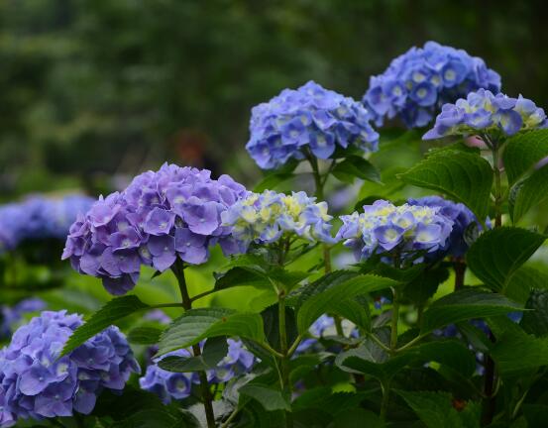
Operator: how far away is the green leaf at (210, 327) from the camera in this shot
Report lengths in m. Answer in JSON.
Robot: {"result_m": 1.34}
